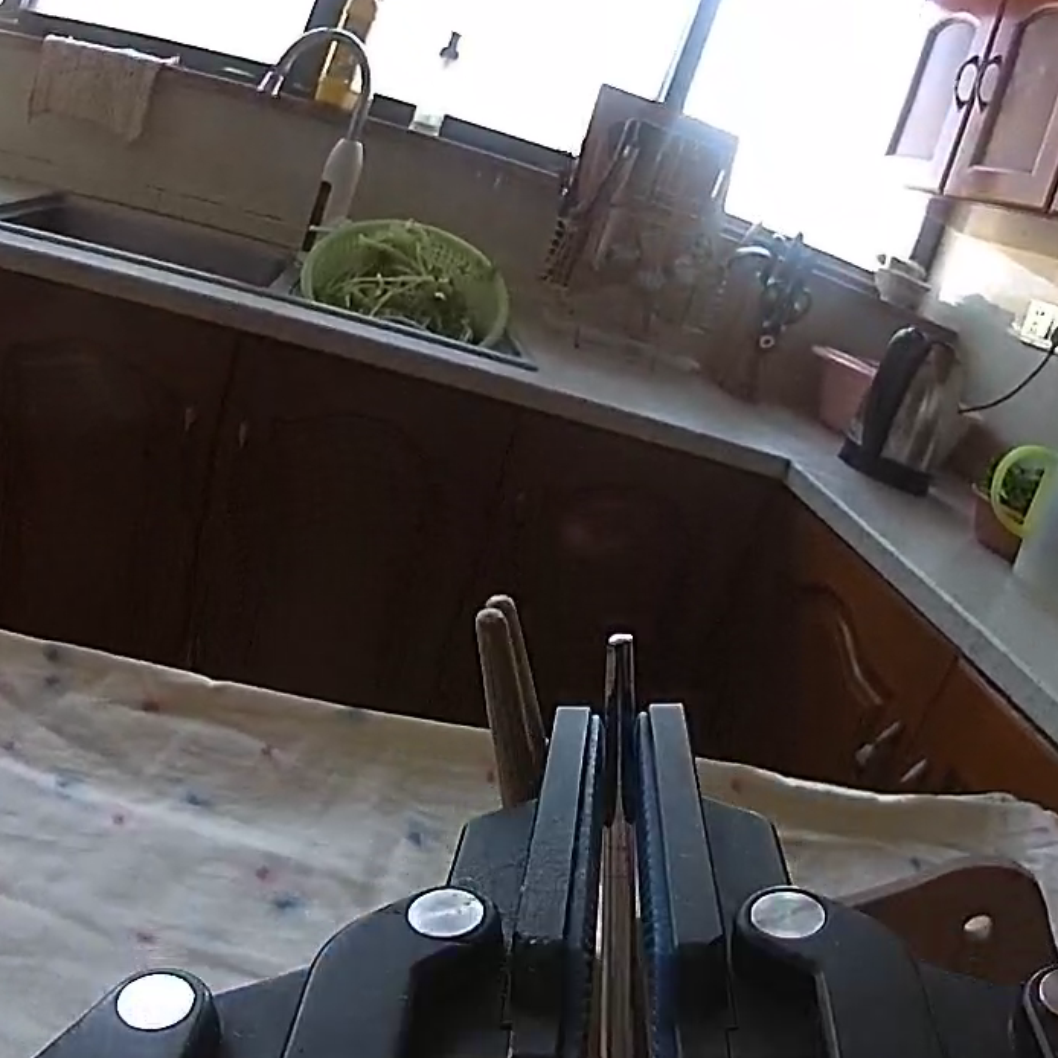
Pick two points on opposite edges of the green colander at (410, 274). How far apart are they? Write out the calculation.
Actual size ≈ 30.1 cm
Opposite edges: (313, 249), (509, 300)
Apparent size = √((509 - 313)² + (300 - 249)²) = 203 px
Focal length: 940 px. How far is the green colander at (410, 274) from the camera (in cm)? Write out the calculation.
Distance from the camera = focal length · actual size / apparent size = 940 · 30.1 / 203 = 139.4 cm
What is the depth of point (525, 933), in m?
0.076
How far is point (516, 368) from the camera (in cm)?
118.6
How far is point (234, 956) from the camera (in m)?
0.291
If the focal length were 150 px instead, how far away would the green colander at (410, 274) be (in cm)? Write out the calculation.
Distance from the camera = focal length · actual size / apparent size = 150 · 30.1 / 203 = 22.2 cm
